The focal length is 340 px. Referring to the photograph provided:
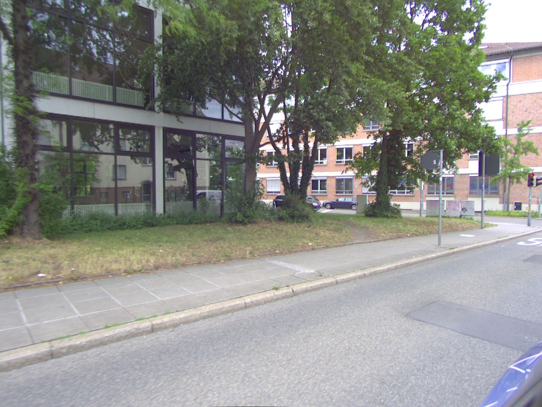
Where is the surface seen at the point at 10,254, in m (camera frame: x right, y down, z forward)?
(-4.68, 0.88, 5.78)

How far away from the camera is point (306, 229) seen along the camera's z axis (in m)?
11.2

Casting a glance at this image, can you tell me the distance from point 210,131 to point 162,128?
218cm

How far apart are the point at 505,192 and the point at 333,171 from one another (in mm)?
17500

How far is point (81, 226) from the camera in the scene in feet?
32.8

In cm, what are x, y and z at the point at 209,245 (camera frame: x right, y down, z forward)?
(-145, 94, 778)

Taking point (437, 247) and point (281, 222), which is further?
point (281, 222)

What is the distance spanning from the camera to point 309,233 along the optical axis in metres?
10.6

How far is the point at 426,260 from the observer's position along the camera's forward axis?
8.76 meters

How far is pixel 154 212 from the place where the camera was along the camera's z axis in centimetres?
1218

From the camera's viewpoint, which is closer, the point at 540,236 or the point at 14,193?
the point at 14,193

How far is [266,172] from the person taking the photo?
4623 cm

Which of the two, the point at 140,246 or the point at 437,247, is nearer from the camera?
the point at 140,246

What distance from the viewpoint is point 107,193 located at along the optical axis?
68.4 feet

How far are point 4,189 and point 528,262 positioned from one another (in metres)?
12.2

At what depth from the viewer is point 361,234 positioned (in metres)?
12.1

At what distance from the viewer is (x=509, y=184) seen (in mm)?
34817

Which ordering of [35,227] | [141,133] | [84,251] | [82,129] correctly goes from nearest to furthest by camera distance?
[84,251] < [35,227] < [82,129] < [141,133]

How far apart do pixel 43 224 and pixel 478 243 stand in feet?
42.2

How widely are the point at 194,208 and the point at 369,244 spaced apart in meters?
6.72

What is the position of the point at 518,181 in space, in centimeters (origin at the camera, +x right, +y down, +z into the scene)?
(2425, -208, 3455)

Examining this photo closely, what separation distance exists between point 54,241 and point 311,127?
21.7 ft

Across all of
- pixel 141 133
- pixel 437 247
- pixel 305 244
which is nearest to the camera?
pixel 305 244
